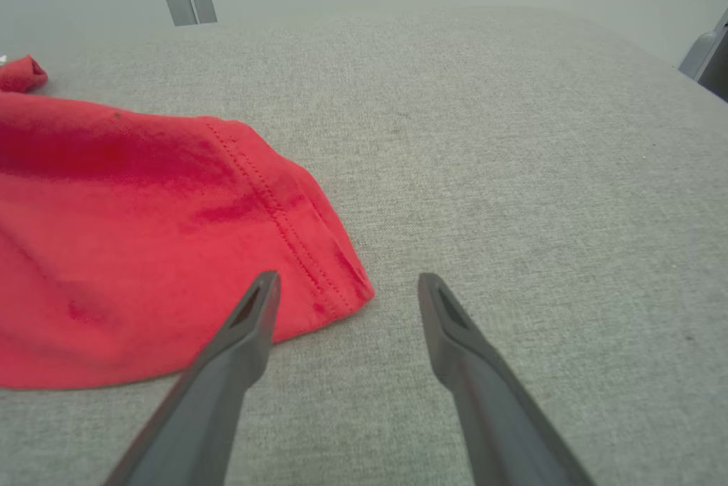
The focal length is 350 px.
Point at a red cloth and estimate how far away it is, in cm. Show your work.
Location: (89, 220)
Edge pixels: (58, 388), (140, 115)
Span in pixels = √((140 − 58)² + (388 − 115)²) = 285 px
Actual span ≈ 10.8 cm
Distance from the camera = focal length × actual span ÷ span in pixels = 350 × 10.8 ÷ 285 = 13.3 cm
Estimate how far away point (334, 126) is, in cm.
19.4
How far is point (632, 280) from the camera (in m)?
0.13
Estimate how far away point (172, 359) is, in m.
0.12
